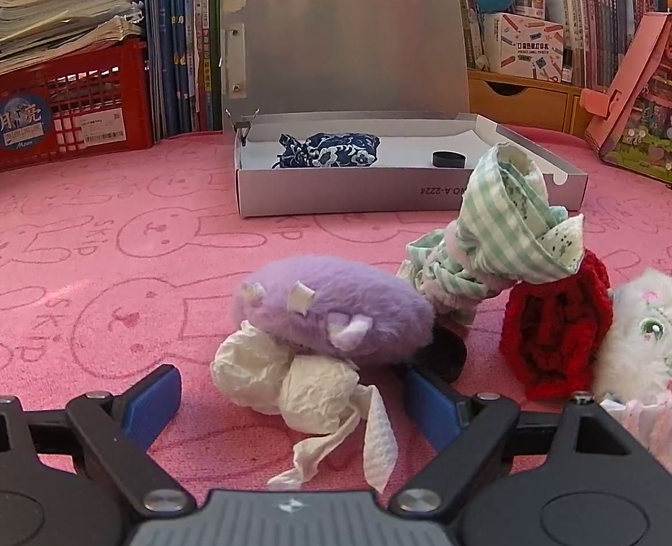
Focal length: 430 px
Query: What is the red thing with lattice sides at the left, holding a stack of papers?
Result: A plastic crate
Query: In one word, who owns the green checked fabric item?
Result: Unknown
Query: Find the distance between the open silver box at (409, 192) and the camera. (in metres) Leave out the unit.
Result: 0.305
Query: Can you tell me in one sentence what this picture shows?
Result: A gripper reaches toward a pile of soft items on a pink surface printed with rabbits, with an open box and shelves of books behind them.
